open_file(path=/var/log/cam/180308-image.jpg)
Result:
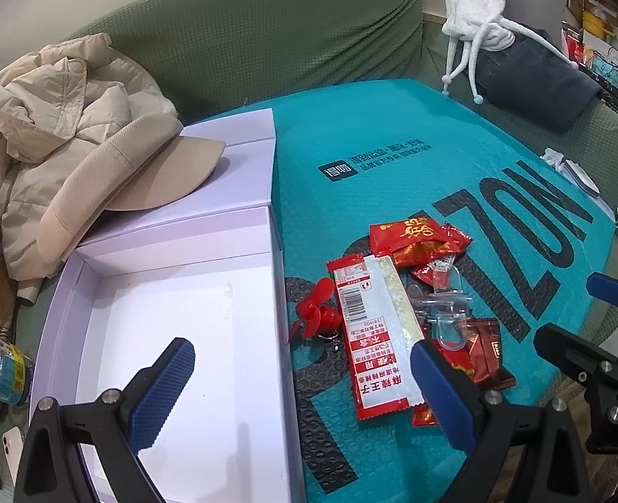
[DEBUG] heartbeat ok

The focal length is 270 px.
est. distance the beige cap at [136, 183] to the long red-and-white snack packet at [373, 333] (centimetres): 24
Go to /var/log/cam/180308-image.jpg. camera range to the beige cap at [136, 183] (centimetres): 21
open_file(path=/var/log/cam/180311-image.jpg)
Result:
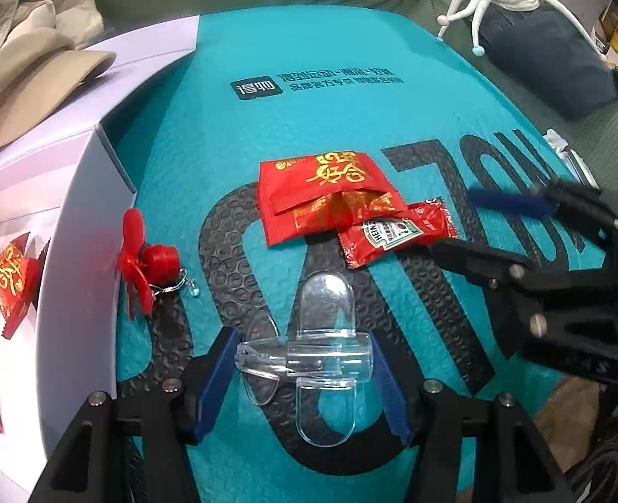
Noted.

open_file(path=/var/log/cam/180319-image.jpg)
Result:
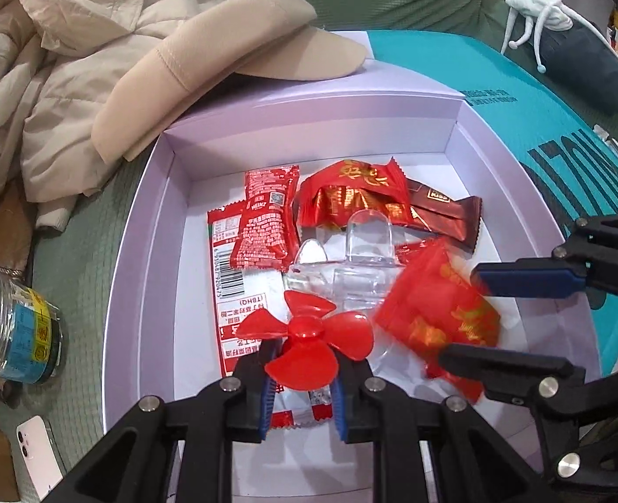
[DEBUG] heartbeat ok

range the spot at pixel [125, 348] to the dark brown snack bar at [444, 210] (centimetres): 19
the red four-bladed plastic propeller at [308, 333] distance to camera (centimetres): 10
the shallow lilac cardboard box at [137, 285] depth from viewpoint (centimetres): 12
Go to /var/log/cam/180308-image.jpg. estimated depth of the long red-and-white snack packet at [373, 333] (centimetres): 18
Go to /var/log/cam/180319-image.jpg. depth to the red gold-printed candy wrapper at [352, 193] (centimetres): 15
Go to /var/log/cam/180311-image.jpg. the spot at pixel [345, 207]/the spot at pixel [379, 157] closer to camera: spot at pixel [345, 207]
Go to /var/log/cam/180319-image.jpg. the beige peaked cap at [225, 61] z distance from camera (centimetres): 13
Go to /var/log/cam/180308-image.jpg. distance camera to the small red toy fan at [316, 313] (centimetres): 18
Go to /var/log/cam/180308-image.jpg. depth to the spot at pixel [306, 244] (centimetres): 26
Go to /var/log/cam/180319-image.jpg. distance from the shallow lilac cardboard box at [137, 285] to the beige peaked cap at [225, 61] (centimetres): 14
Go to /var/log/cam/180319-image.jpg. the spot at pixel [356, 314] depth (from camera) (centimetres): 11
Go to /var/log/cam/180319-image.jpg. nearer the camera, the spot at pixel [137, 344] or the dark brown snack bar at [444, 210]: spot at pixel [137, 344]
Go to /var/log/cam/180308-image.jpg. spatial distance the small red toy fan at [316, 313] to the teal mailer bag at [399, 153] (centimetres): 28
